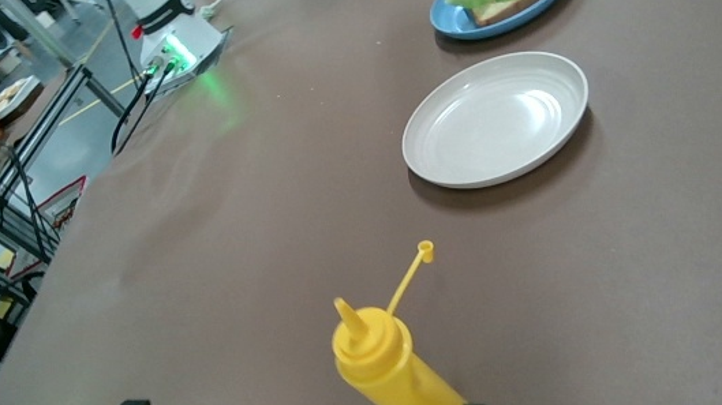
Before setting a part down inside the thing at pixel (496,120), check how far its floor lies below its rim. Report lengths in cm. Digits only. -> 2.1
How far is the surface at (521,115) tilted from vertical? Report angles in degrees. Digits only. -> 89
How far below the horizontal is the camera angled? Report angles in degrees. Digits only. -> 38
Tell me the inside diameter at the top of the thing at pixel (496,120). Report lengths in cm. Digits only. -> 18.9
